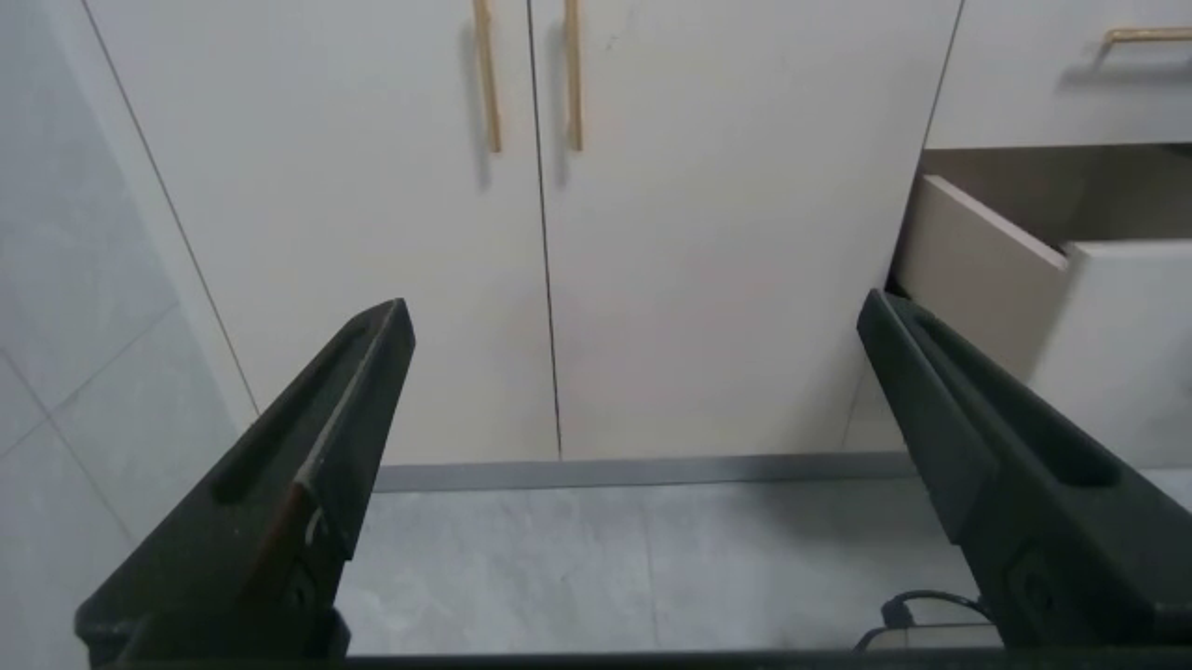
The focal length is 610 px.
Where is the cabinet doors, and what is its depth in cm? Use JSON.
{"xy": [706, 224], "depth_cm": 65.0}
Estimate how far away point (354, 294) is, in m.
0.68
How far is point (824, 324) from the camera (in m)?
0.73
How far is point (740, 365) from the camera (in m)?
0.77
